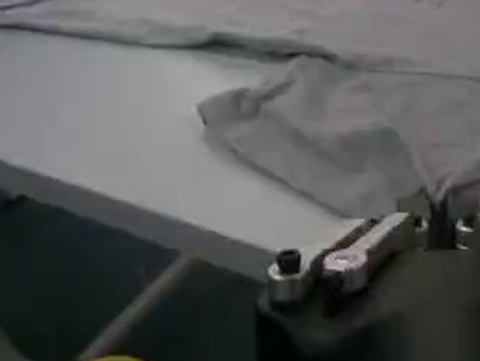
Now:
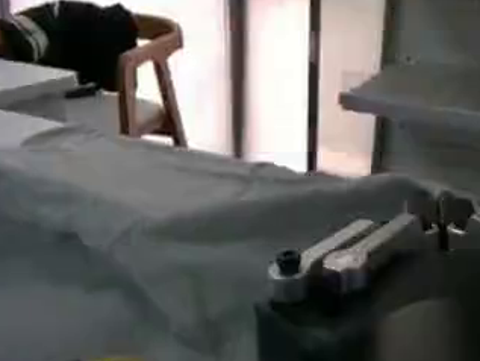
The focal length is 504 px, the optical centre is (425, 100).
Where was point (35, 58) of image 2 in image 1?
out of view
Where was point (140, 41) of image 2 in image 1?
out of view
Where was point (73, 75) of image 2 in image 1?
out of view
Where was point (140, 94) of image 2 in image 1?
out of view
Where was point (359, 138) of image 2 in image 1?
out of view
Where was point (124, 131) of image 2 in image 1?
out of view
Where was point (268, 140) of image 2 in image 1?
out of view
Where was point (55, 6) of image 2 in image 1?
out of view
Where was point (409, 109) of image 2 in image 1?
out of view
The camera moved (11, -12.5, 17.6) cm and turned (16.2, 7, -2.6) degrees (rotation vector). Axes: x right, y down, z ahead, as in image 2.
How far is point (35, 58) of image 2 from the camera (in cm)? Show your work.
Same point in image 1: out of view, so can't triangulate
Estimated depth: about 161.8 cm
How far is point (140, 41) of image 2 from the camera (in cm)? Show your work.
Same point in image 1: out of view, so can't triangulate
Estimated depth: about 186.1 cm
